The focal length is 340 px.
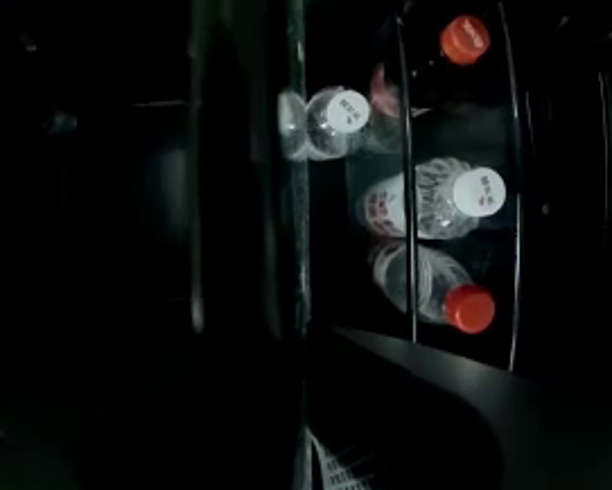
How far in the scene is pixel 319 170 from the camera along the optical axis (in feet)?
1.385

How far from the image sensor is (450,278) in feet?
0.842

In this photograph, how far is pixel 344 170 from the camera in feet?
1.385

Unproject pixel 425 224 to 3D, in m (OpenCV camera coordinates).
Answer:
(0.088, -0.013, 0.246)

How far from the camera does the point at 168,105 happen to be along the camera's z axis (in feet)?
1.339

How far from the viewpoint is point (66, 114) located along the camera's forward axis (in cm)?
30.9

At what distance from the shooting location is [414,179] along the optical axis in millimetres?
207

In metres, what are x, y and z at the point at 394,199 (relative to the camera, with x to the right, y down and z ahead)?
(0.070, -0.034, 0.265)

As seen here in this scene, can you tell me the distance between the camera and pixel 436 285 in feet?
0.841

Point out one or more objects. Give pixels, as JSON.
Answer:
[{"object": "shelf", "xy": [240, 25]}, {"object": "open fridge", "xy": [23, 165]}]

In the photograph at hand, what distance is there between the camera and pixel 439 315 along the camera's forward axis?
0.818 feet
